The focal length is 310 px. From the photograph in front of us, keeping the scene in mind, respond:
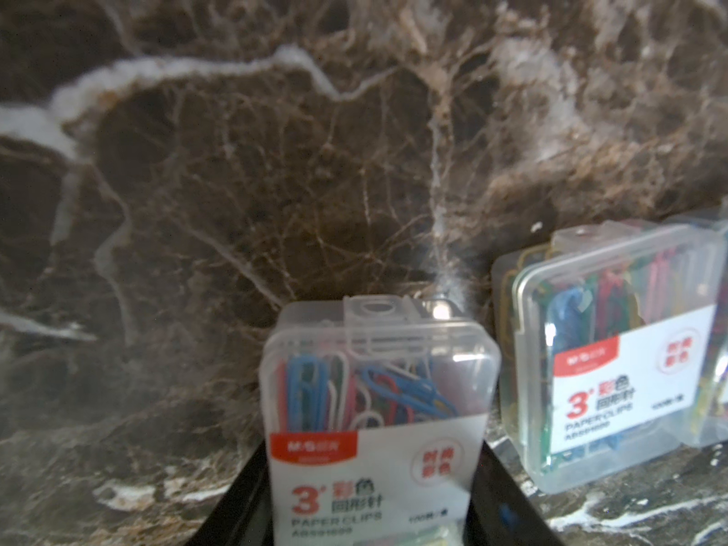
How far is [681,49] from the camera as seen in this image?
7.8 cm

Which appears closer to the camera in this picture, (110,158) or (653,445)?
(110,158)

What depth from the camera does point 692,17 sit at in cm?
7.6

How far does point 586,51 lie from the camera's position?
75 mm

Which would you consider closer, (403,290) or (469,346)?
(469,346)

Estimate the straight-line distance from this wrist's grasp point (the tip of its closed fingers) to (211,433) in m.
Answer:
0.050

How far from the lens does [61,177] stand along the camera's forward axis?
69 millimetres

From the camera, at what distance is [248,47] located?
0.066m

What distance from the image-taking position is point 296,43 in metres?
0.067

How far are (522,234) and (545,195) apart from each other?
0.012m

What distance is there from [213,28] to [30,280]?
0.230 feet

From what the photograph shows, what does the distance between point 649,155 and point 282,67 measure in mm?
103

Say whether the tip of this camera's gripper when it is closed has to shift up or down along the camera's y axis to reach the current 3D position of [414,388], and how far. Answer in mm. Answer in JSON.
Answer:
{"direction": "up", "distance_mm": 28}

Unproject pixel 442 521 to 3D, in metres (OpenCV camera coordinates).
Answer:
(0.019, 0.057, 0.075)

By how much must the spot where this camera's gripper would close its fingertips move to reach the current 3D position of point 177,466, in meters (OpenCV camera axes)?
(-0.062, 0.008, 0.004)

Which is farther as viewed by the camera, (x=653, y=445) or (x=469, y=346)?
(x=653, y=445)

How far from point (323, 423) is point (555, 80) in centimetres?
9.5

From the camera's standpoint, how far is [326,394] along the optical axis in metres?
0.061

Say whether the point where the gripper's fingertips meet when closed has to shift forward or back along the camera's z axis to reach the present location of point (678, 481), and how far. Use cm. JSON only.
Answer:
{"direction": "forward", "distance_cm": 5.0}

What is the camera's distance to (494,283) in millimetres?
90

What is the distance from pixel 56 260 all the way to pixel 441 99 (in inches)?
3.90

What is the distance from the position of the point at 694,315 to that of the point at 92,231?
0.151m

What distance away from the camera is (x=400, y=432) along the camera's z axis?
0.066 meters

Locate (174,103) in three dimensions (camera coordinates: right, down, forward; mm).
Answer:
(-41, -34, 67)

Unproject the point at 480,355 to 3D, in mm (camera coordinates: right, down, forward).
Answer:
(25, 16, 65)
